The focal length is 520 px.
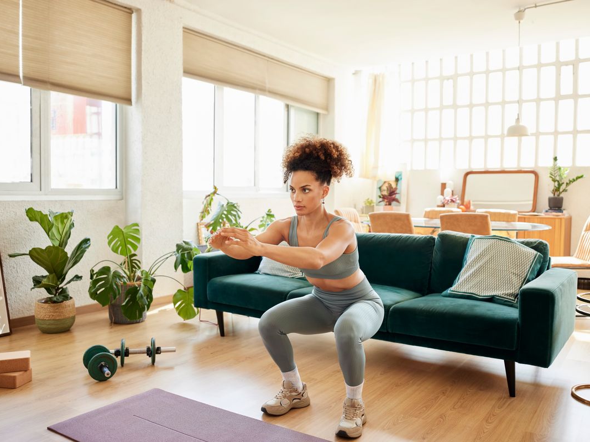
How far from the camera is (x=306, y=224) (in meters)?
2.46

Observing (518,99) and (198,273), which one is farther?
(518,99)

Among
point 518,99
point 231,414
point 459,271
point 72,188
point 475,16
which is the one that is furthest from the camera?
point 518,99

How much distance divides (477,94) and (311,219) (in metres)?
5.61

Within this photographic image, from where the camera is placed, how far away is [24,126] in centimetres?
412

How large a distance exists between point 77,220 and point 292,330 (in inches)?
109

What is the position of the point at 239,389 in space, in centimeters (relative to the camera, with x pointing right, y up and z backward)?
(-30, -90, -276)

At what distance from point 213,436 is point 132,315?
6.31 ft

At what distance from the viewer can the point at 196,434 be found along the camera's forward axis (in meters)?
2.20

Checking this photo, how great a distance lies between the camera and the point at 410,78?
7669 mm

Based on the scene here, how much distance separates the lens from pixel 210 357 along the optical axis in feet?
10.8

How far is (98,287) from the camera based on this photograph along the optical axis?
12.8 feet

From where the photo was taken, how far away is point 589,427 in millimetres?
2304

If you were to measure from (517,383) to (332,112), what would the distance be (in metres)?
5.13

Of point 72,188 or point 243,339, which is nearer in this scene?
point 243,339

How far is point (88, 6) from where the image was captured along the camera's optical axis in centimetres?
427

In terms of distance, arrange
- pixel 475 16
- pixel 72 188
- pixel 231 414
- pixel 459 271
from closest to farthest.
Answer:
pixel 231 414
pixel 459 271
pixel 72 188
pixel 475 16

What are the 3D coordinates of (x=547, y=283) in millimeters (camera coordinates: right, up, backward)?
(1310, -325, -2679)

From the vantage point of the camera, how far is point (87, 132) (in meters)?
4.59

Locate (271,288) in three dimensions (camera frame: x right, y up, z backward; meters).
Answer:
(-0.16, -0.46, -3.49)

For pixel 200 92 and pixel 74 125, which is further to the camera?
pixel 200 92

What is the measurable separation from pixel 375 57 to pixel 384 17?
1.62m

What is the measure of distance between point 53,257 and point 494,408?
3109 mm
